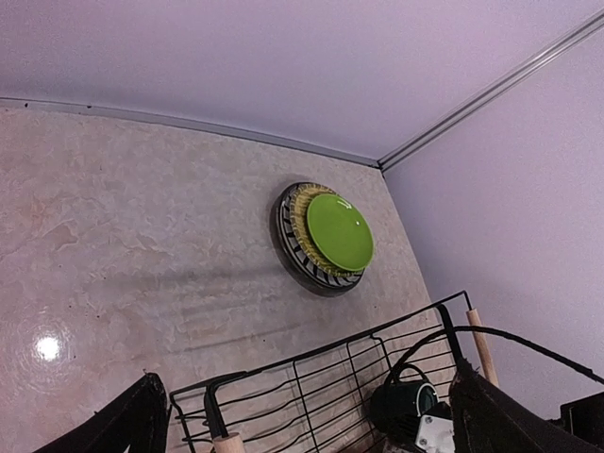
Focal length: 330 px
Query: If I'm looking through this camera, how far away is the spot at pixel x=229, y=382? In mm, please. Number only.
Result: 380
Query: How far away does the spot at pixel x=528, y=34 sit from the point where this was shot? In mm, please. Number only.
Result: 537
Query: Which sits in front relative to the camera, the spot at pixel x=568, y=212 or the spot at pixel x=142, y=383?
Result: spot at pixel x=142, y=383
